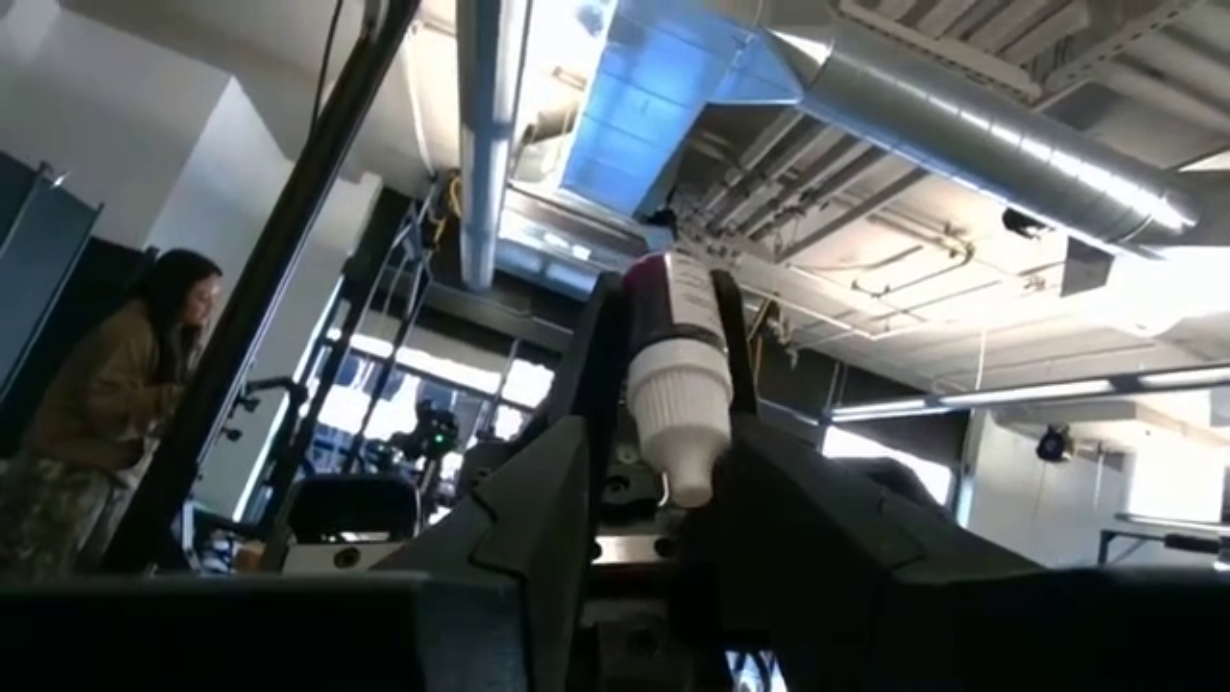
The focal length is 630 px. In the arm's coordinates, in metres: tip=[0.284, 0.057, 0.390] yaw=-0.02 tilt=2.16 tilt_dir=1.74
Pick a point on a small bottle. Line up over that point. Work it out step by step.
Small bottle: pixel (681, 391)
Where the gripper would land: (671, 448)
Offset right in the image ~ -0.002 m
Offset up in the image ~ -0.011 m (as if seen from straight overhead; perspective puts the point's pixel above the landing spot)
Image right, in the arm's axes = (cos(yaw), sin(yaw)) = (cos(-0.02), sin(-0.02)) = (1.000, -0.020)
Image up, in the arm's axes = (-sin(yaw), cos(yaw)) = (0.020, 1.000)
Move = offset right * image right + offset up * image up = -0.002 * (1.000, -0.020) + (-0.011) * (0.020, 1.000) = (-0.002, -0.011) m
Target = tip + move = (0.284, 0.057) + (-0.002, -0.011) = (0.282, 0.046) m
Length of the move = sqrt((-0.002)**2 + (-0.011)**2) = 0.011 m
Lined up before moving (within 0.02 m)? 0.011 < 0.02, so yes
